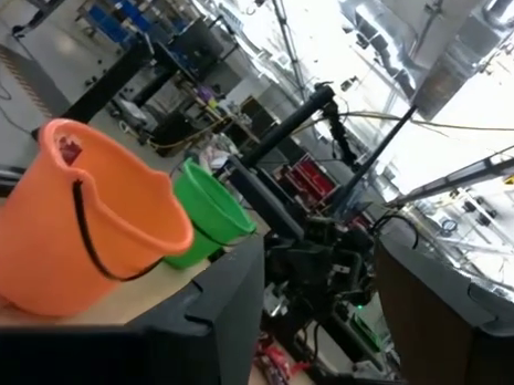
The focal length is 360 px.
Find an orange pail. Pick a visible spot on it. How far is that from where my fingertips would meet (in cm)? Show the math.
Where the fingertips would meet: at (321, 252), depth ~ 11.0 cm
Orange pail: at (87, 225), depth ~ 26.5 cm
Forward = object depth - fingertip depth = 26.5 - 11.0 = 15.5 cm
Right of the fingertips ~ -15.9 cm
Down from the fingertips ~ 0.7 cm
Total distance = sqrt(forward**2 + right**2 + down**2) = sqrt(15.5**2 + (-15.9)**2 + 0.7**2) = 22.2 cm
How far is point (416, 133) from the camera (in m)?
4.21
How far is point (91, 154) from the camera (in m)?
0.38
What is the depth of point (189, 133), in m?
4.59
